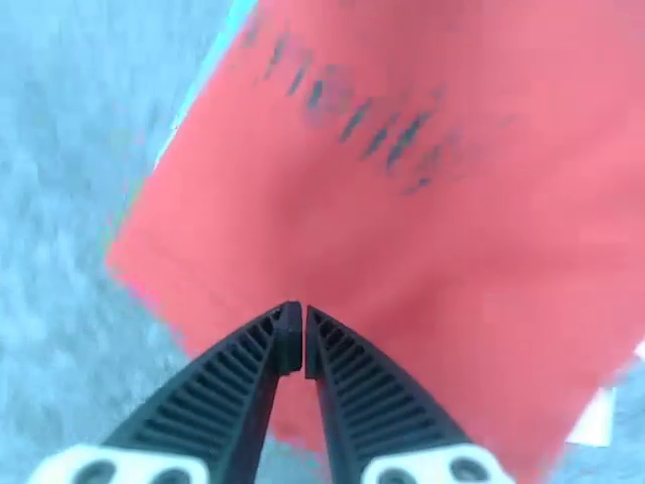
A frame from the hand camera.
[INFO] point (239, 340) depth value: 0.11 meters.
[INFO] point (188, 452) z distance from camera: 0.08 meters.
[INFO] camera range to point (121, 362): 0.20 meters.
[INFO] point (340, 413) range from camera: 0.09 meters.
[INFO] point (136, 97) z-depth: 0.20 meters.
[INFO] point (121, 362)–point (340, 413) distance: 0.15 meters.
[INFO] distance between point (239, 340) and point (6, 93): 0.17 meters.
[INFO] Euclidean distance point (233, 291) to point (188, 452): 0.12 meters.
